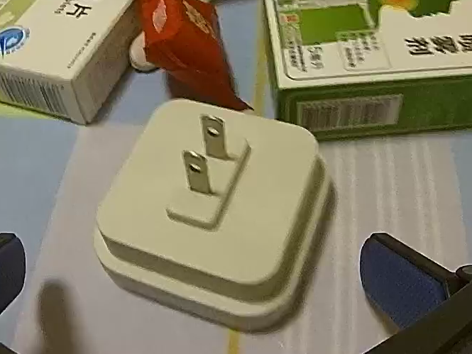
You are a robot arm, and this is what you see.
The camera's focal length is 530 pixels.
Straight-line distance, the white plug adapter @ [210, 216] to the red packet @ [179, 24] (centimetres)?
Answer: 7.8
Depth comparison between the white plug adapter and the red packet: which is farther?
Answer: red packet
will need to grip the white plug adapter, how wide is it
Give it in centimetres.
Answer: 6.3
